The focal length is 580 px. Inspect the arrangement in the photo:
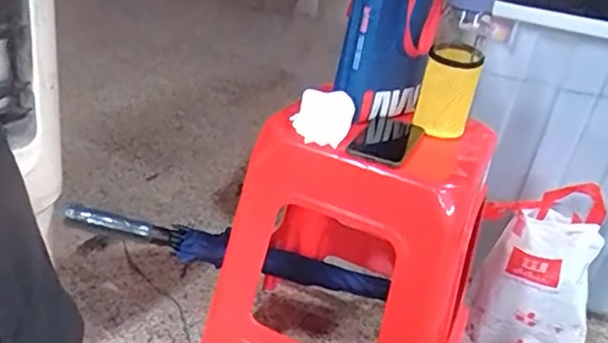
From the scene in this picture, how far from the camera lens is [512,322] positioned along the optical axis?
3.711ft

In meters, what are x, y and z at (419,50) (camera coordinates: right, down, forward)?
(0.157, -0.165, 0.802)

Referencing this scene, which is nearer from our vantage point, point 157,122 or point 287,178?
point 287,178

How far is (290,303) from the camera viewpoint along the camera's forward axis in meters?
1.20

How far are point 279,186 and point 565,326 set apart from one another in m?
0.65

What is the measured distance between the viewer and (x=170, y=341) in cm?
105.7

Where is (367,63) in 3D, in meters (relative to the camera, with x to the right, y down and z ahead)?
(0.086, -0.148, 0.804)

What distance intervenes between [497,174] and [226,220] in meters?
0.63

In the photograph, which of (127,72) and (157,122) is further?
(127,72)

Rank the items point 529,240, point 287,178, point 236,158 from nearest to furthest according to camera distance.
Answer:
point 287,178, point 529,240, point 236,158

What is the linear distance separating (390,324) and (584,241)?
446 millimetres

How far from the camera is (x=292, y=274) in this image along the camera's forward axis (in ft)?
3.38

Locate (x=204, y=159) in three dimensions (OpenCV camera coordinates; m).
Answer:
(-0.290, -0.035, 1.675)

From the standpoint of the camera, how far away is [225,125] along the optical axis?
1.91 m

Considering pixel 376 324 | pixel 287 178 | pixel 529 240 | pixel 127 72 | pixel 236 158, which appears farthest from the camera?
pixel 127 72

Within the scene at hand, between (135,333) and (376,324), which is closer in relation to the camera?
(135,333)

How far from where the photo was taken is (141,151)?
1651 mm

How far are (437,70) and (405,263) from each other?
27.4 centimetres

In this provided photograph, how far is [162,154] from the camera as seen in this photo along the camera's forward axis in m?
1.67

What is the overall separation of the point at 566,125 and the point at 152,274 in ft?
2.85

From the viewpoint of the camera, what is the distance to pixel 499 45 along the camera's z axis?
42.45 inches

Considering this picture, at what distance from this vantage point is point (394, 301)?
78.8 cm

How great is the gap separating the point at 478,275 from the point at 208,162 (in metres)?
0.85
